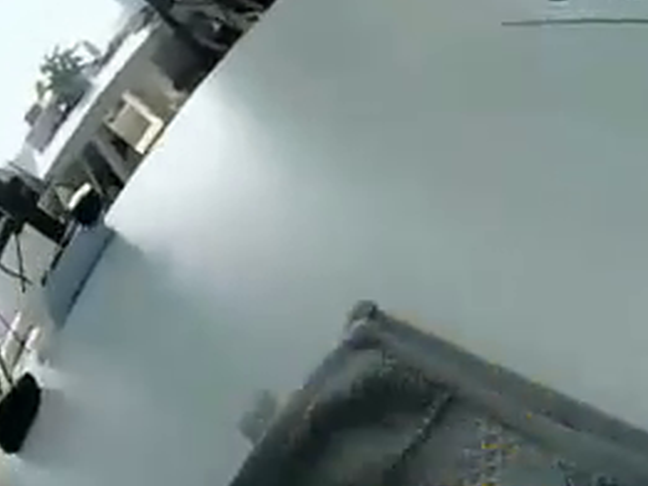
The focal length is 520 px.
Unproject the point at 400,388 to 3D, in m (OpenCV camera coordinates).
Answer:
(0.026, 0.051, 0.178)

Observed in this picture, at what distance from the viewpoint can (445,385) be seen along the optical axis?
0.545 feet

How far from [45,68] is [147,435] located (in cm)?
304.3

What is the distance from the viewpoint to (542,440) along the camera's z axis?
13.3cm

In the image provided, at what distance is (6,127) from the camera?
11.508 feet

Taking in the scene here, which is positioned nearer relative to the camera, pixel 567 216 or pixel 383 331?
pixel 567 216

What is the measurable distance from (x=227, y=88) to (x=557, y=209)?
0.452 m

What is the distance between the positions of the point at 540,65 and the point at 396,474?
7.54 inches

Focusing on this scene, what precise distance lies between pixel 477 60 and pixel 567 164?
105 mm

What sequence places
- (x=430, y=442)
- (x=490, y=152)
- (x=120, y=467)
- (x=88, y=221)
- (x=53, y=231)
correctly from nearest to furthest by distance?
(x=430, y=442) → (x=490, y=152) → (x=120, y=467) → (x=88, y=221) → (x=53, y=231)

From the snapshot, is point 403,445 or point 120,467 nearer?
point 403,445

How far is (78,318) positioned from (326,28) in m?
0.373

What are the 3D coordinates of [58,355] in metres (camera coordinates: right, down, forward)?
(-0.285, 0.112, 0.493)

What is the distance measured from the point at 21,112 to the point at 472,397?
14.188ft

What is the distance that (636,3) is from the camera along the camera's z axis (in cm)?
20.3

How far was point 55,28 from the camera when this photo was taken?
11.619 feet

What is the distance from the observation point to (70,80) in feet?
8.774

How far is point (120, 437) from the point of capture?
0.309 metres

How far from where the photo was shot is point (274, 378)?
0.231 meters

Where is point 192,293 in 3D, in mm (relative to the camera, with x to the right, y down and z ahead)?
(-86, 32, 332)

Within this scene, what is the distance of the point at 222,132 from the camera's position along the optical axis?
1.539 ft

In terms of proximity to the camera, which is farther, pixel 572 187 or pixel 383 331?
pixel 383 331

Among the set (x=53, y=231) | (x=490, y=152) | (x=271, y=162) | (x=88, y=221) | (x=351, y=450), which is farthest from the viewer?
(x=53, y=231)
